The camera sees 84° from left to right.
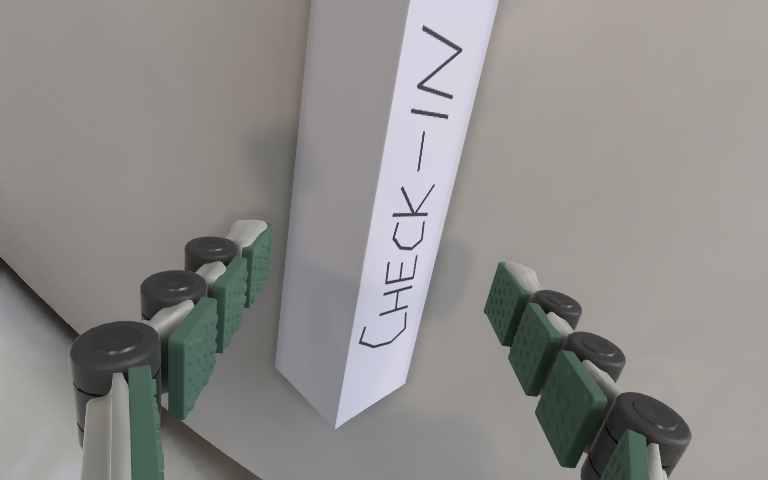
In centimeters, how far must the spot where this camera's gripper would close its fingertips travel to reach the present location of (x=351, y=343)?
5.8

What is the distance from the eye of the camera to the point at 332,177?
0.610 feet

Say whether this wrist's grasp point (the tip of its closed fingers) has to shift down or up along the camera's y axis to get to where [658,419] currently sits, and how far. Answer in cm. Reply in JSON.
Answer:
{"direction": "down", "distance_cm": 2.2}

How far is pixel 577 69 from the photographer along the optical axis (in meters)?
0.190

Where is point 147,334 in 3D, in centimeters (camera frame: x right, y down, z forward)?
(-4.7, 1.9, 8.5)

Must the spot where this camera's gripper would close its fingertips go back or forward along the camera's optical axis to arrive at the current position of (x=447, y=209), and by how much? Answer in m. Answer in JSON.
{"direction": "forward", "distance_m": 0.065}

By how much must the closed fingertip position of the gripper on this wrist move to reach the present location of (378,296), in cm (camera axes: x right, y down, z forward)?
(-0.3, 1.1, 4.9)

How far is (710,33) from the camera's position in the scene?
186mm

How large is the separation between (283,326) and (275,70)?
132mm

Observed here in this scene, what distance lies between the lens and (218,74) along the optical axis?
188 mm

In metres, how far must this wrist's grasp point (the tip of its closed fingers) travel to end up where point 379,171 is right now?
0.045

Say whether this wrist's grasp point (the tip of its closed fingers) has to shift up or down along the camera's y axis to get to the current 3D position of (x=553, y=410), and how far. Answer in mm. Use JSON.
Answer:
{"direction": "down", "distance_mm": 28}

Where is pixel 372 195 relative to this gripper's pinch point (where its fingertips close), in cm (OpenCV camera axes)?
(-0.5, -3.4, 2.1)

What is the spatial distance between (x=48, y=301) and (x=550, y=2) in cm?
29.0

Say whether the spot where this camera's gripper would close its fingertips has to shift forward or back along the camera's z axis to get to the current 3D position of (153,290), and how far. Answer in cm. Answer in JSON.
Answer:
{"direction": "back", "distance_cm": 5.0}

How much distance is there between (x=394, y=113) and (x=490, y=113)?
0.061 m

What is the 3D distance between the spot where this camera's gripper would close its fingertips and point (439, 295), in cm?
9.1

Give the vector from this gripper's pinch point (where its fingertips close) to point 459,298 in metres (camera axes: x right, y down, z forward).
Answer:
(0.042, 0.016, 0.085)

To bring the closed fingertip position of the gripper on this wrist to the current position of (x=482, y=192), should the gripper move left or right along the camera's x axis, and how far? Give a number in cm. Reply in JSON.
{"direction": "right", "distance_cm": 4.9}

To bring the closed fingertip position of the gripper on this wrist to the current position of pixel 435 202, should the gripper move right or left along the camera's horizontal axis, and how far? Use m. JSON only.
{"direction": "right", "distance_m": 0.025}
